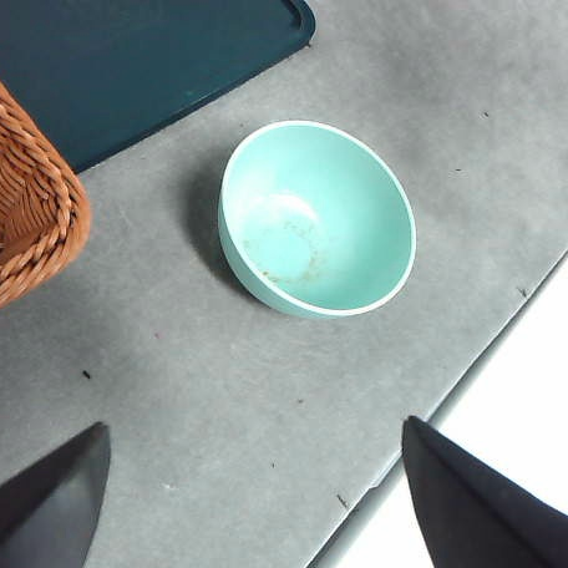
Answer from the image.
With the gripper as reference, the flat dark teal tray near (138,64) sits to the left.
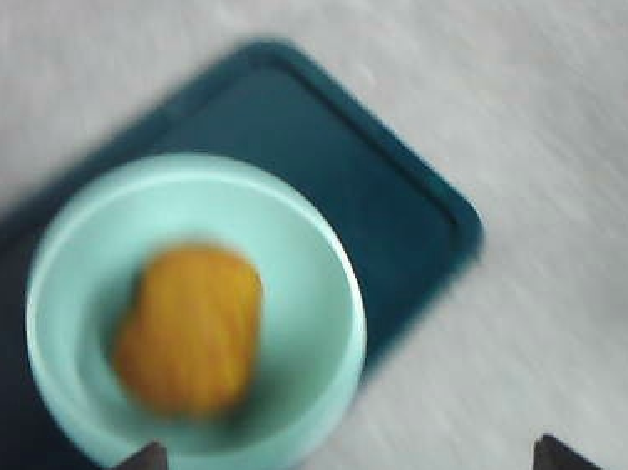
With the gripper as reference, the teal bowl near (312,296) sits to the left.
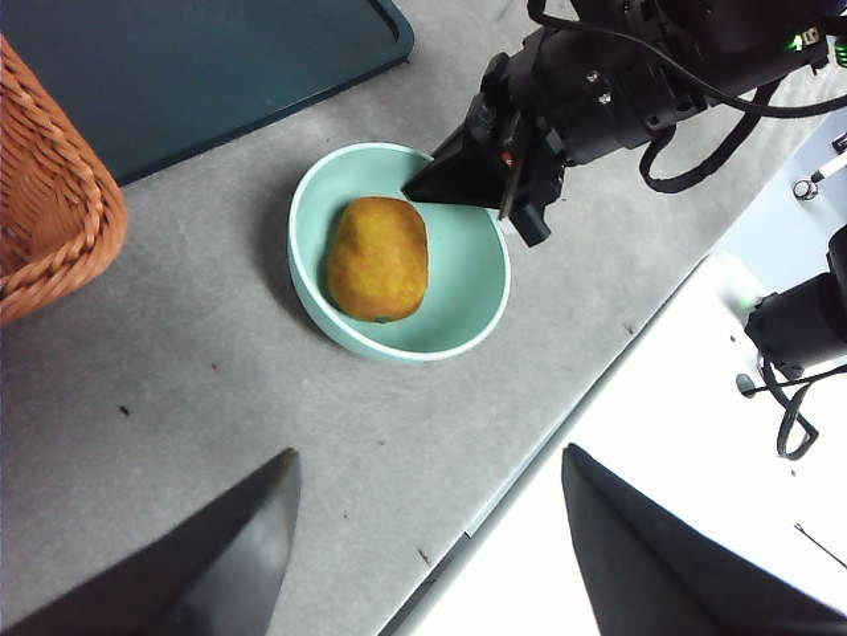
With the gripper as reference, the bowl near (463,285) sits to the right.
